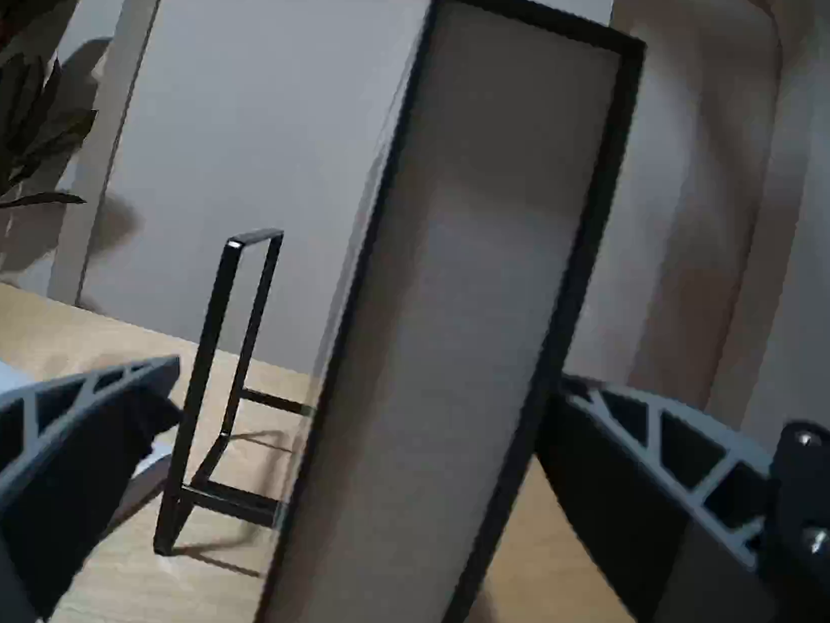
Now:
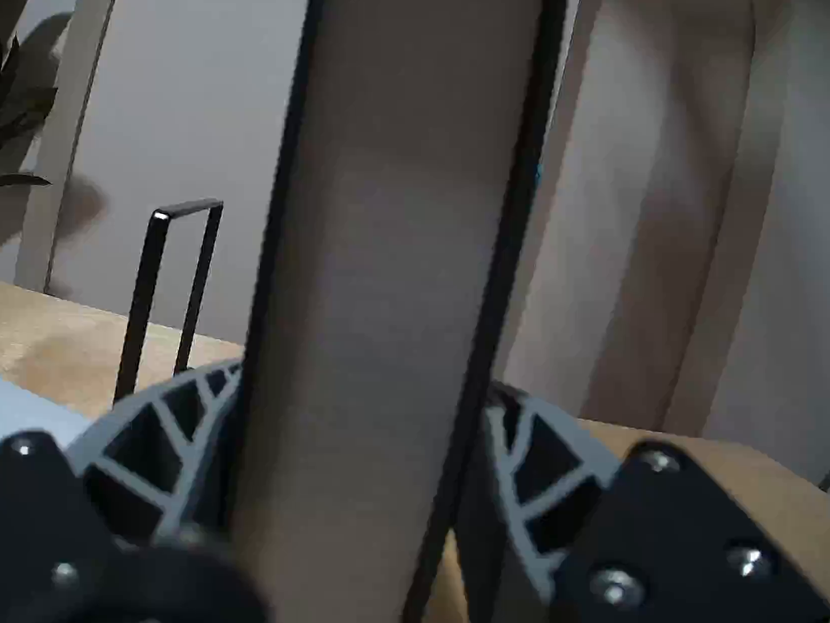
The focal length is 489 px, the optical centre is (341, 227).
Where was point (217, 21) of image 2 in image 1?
[251, 48]
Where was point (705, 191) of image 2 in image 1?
[732, 221]
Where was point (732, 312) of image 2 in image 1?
[759, 343]
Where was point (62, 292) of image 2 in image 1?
[93, 307]
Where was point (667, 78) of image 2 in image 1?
[694, 107]
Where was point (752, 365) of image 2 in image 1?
[778, 397]
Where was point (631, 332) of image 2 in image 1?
[658, 363]
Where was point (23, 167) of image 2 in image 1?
[60, 185]
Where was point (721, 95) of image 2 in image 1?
[748, 125]
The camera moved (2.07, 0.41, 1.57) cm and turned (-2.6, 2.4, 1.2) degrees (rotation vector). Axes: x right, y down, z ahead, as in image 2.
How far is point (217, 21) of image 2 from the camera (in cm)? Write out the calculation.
In image 1: (251, 48)
Lens distortion: small
Without the rotation = (251, 48) rotated by (2.6, -2.4, -1.2) degrees = (224, 23)
Parallax in x = 224 - 217 = 7 px, too small to triangulate
Depth ≈ 139.6 cm
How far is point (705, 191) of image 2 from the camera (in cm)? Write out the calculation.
In image 1: (732, 221)
Lens distortion: too large to triangulate
Depth ≈ 152.2 cm
